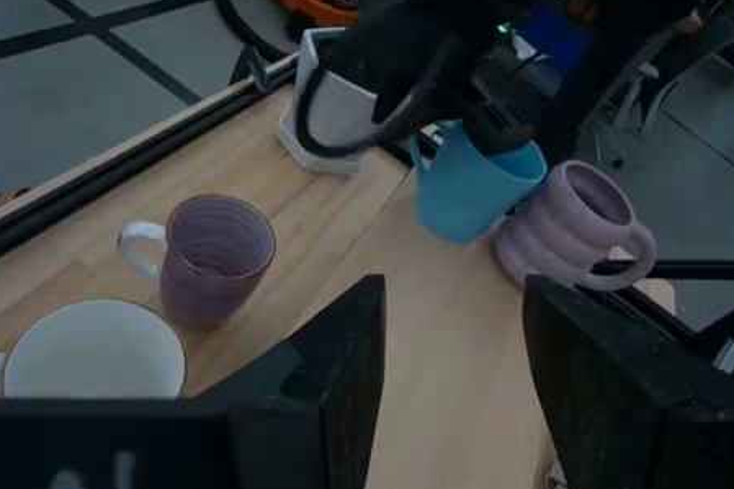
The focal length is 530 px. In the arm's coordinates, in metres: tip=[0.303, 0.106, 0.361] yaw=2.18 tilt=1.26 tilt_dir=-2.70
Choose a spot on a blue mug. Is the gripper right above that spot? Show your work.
Blue mug: pixel (471, 180)
Going straight down, the gripper lands: below the picture
Offset right in the picture ≈ 0.114 m
Offset up in the picture ≈ 0.277 m
Picture right, in the arm's axes = (cos(yaw), sin(yaw)) = (cos(2.18), sin(2.18)) = (-0.572, 0.820)
Picture up, in the arm's axes = (-sin(yaw), cos(yaw)) = (-0.820, -0.572)
Move = offset right · picture right + offset up · picture up = 0.114 · (-0.572, 0.820) + 0.277 · (-0.820, -0.572) = (-0.292, -0.065) m
Target = tip + move = (0.303, 0.106) + (-0.292, -0.065) = (0.011, 0.041) m
Distance to move = √((-0.292)² + (-0.065)²) = 0.299 m
Lined up (within 0.02 m)? 0.299 ≥ 0.02, so no
